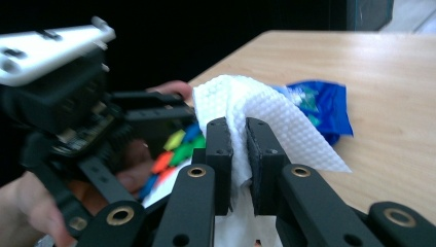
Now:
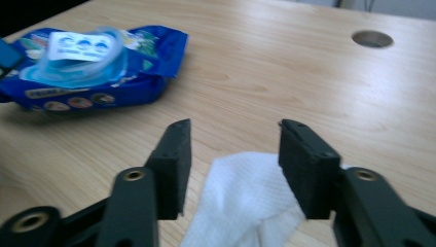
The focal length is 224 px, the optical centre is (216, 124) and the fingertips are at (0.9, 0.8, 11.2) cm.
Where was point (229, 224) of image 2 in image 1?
out of view
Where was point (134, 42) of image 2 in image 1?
[297, 98]
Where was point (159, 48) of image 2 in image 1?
[319, 102]
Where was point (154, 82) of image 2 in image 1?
[328, 139]
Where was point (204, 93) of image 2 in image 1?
[377, 148]
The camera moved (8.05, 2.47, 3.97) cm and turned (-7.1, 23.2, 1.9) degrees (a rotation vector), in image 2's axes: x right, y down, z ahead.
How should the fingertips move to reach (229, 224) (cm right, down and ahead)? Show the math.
Match in image 1: out of view, so can't triangulate
Depth: about 15.8 cm
Right of the camera = (x - centre x) * depth / focal length = (229 - 216) * 15.8 / 224 = 0.9 cm
Down from the camera = (y - centre y) * depth / focal length = (224 - 124) * 15.8 / 224 = 7.1 cm
From the fingertips = (right, down, depth) - fingertips = (0.9, 7.1, 15.8) - (0.9, 0.8, 11.2) = (0.0, 6.3, 4.6) cm
Would closing now pinch that exact spot? no
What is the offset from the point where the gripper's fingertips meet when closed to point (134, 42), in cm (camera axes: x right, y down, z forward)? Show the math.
Match in image 1: (297, 98)
Lens distortion: small
With the camera's turn undone = (297, 98) rotated by (7.1, -23.2, -1.9) degrees = (202, 70)
Shift in x = 202 - 134 = 68 px
Pixels from centre = 202 - 216 = -14 px
Depth = (focal length * move right - pixels from centre * move ahead) / shift = (224 * 8.05 - (-14) * 3.97) / 68 = (1803.2 - (-55.58)) / 68 = 1858.78 / 68 = 27.3 cm
Right of the camera: about -10.2 cm
Down from the camera: about -10.0 cm
From the fingertips = (right, down, depth) - fingertips = (-10.2, -10.0, 27.3) - (0.9, 0.8, 11.2) = (-11.1, -10.8, 16.1) cm
Would closing now pinch that exact spot? no
